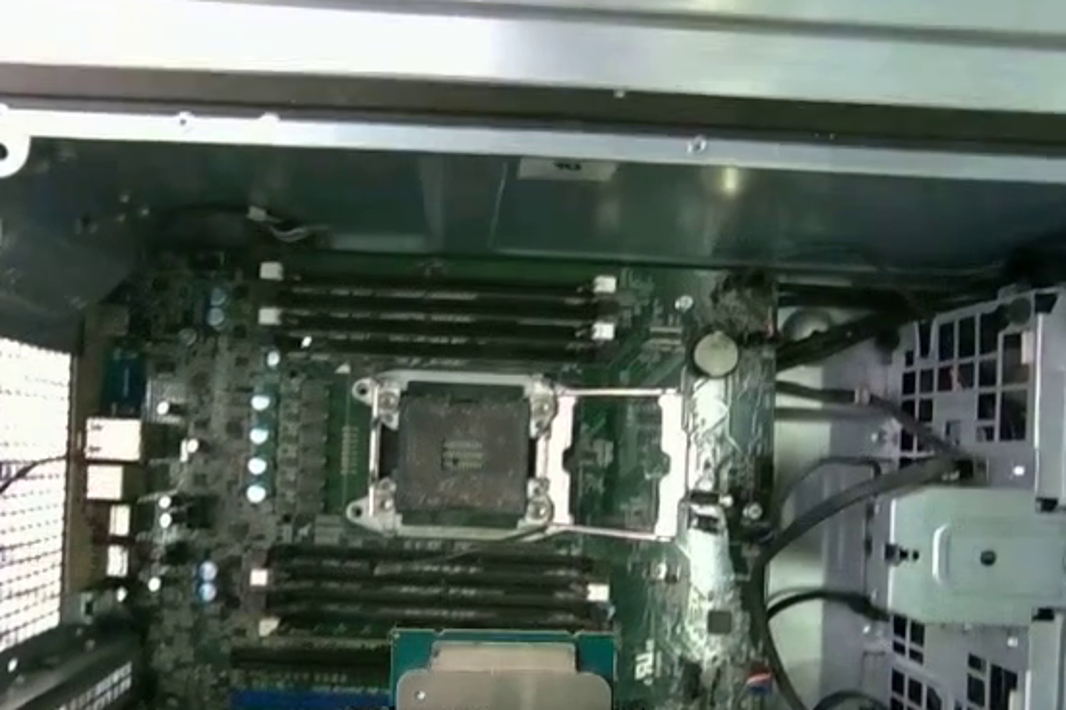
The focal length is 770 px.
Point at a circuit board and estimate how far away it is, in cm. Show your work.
Position in the image: (285, 360)
Opposite edges: (147, 512), (762, 514)
Apparent size = √((762 - 147)² + (514 - 512)²) = 615 px
Actual size ≈ 28.0 cm
Depth = focal length · actual size / apparent size = 770 · 28.0 / 615 = 35.1 cm
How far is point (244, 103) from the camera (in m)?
0.203
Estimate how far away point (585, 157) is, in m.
0.206
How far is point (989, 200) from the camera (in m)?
0.230
